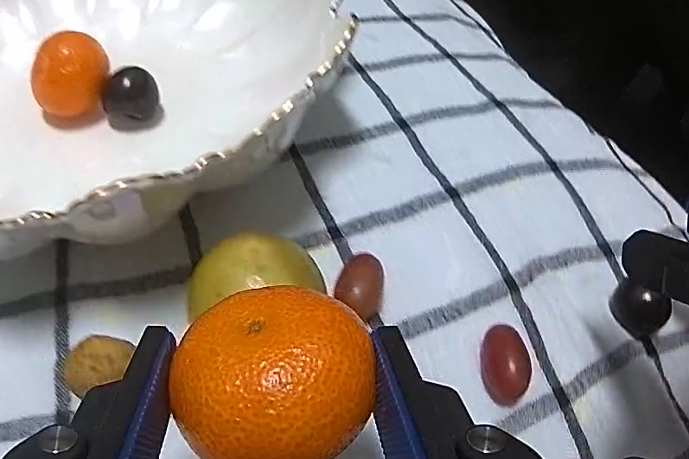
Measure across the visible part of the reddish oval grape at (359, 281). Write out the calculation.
True span: about 2.0 cm
Opposite edges: (342, 267), (382, 300)
Apparent span = sqrt((382 - 342)^2 + (300 - 267)^2) = 52 px
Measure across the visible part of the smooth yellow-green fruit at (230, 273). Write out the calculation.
True span: about 4.1 cm
Opposite edges: (187, 282), (310, 257)
Apparent span = sqrt((310 - 187)^2 + (282 - 257)^2) = 126 px
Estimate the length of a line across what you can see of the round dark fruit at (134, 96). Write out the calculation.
True span: about 2.9 cm
Opposite edges: (101, 96), (159, 96)
Apparent span = 159 - 101 = 58 px
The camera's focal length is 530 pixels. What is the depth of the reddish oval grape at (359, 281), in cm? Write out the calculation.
Depth = focal length * true span / apparent span = 530 * 2.0 / 52 = 20.4 cm
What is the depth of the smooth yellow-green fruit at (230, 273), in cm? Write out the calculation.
Depth = focal length * true span / apparent span = 530 * 4.1 / 126 = 17.2 cm
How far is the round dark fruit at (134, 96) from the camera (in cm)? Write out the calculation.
Depth = focal length * true span / apparent span = 530 * 2.9 / 58 = 26.5 cm
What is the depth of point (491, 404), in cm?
17.0
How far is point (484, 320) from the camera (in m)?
0.194
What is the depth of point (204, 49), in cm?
31.2
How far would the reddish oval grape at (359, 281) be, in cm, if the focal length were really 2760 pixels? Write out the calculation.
Depth = focal length * true span / apparent span = 2760 * 2.0 / 52 = 106.2 cm
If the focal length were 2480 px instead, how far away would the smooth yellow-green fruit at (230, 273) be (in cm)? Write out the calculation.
Depth = focal length * true span / apparent span = 2480 * 4.1 / 126 = 80.7 cm
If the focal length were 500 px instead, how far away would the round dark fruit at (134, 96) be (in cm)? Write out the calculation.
Depth = focal length * true span / apparent span = 500 * 2.9 / 58 = 25.0 cm
